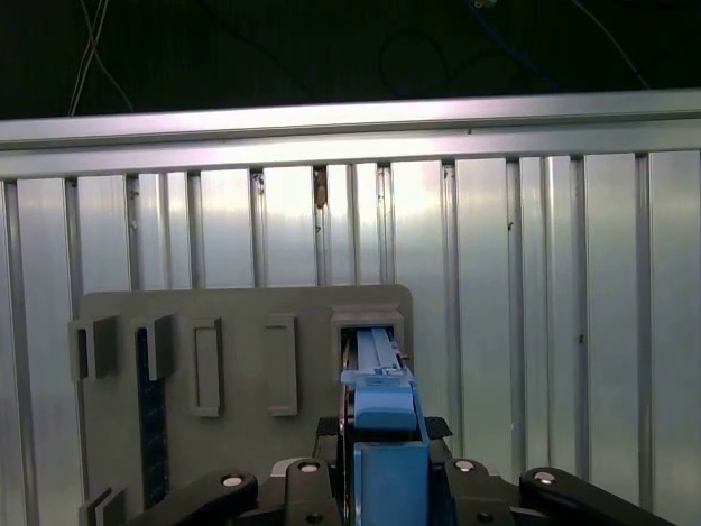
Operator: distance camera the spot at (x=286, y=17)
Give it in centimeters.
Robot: The camera is 109.4 cm from the spot at (x=286, y=17).
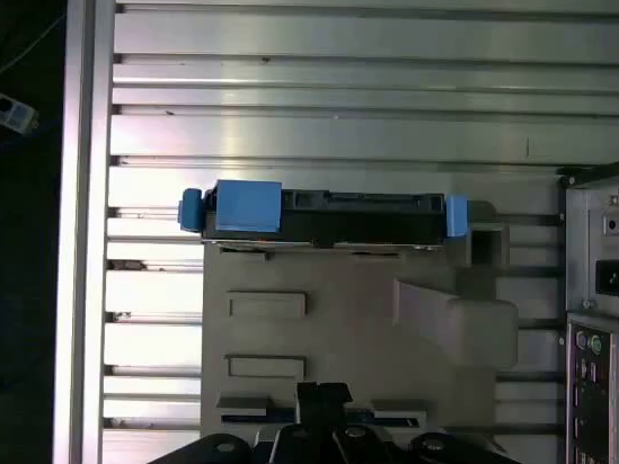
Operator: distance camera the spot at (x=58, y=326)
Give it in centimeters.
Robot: The camera is 32.9 cm from the spot at (x=58, y=326).
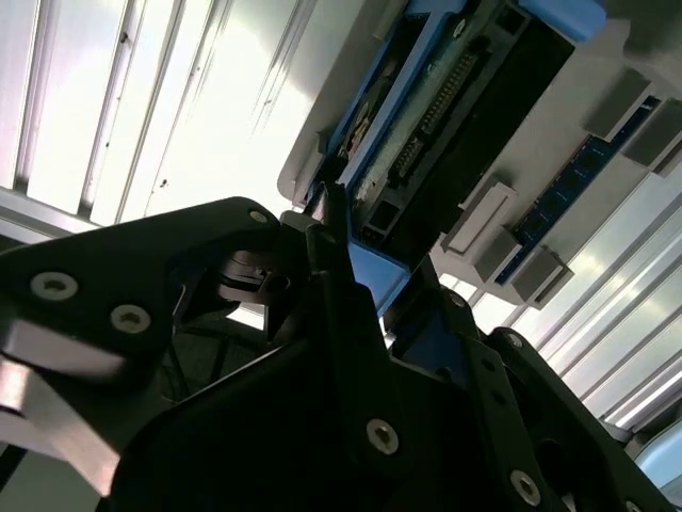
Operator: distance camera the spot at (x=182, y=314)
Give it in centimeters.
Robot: The camera is 9.6 cm from the spot at (x=182, y=314).
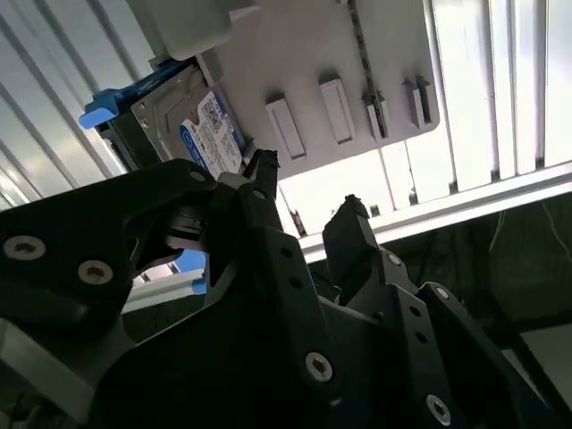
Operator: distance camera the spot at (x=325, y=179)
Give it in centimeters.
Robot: The camera is 35.0 cm from the spot at (x=325, y=179).
